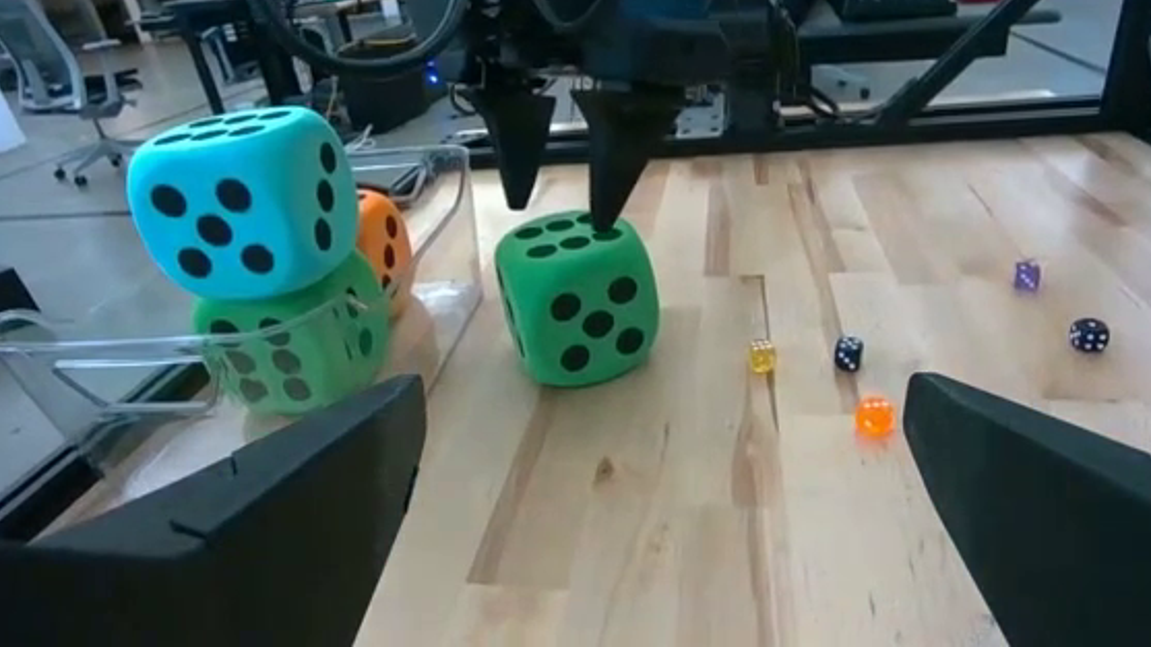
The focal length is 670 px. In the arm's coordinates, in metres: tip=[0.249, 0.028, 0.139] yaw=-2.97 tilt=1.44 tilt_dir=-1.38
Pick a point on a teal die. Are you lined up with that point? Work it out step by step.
Teal die: at (242, 203)
Going straight down, the gripper lands: below the picture
Offset right in the picture ≈ -0.185 m
Offset up in the picture ≈ 0.203 m
Picture right, in the arm's axes = (cos(yaw), sin(yaw)) = (cos(-2.97), sin(-2.97)) = (-0.985, -0.171)
Picture up, in the arm's axes = (-sin(yaw), cos(yaw)) = (0.171, -0.985)
Move = offset right * picture right + offset up * picture up = -0.185 * (-0.985, -0.171) + 0.203 * (0.171, -0.985) = (0.217, -0.168) m
Target = tip + move = (0.249, 0.028) + (0.217, -0.168) = (0.466, -0.140) m
Length of the move = sqrt(0.217^2 + (-0.168)^2) = 0.274 m
Lined up (within 0.02 m)? 0.274 >= 0.02, so no
